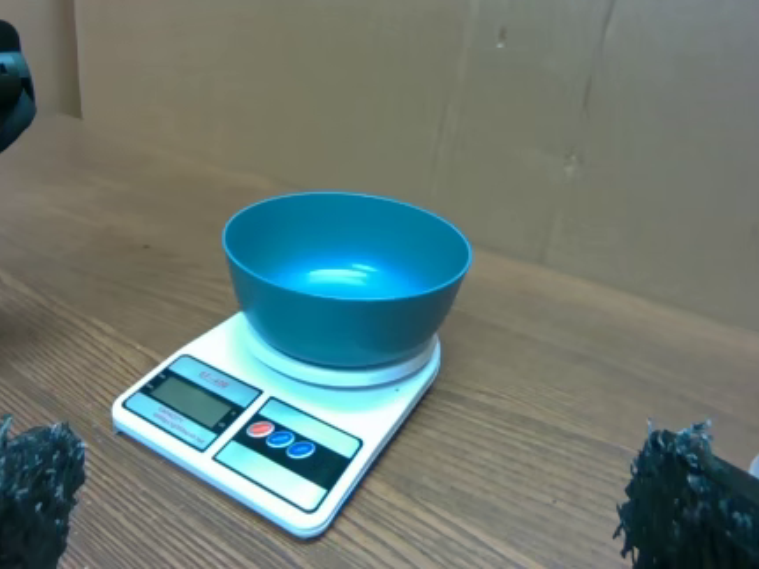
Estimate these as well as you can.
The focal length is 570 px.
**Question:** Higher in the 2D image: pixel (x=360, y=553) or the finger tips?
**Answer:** The finger tips.

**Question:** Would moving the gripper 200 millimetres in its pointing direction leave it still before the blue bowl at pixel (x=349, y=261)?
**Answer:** Yes.

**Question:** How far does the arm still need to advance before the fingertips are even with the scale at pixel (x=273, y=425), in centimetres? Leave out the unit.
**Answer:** 19.2

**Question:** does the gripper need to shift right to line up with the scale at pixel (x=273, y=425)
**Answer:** No.

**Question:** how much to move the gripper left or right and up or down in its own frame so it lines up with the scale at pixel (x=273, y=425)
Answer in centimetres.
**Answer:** 5.3 left, 16.3 down

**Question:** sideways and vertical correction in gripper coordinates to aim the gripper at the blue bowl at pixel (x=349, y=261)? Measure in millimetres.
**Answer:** 12 left, 131 down

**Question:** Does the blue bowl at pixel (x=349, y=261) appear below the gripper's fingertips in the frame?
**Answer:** No.

